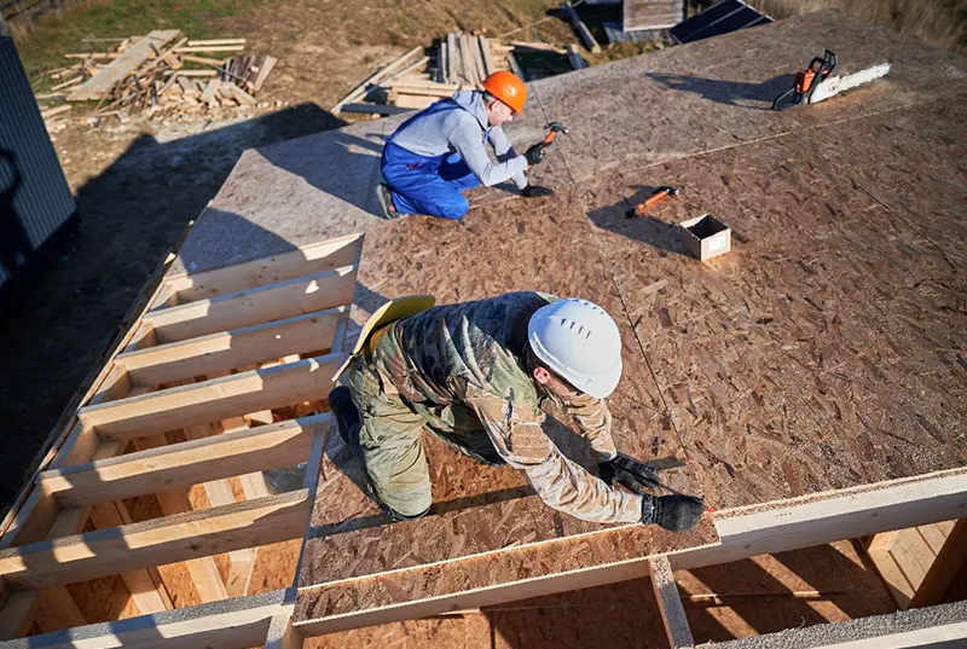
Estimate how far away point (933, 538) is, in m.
6.129
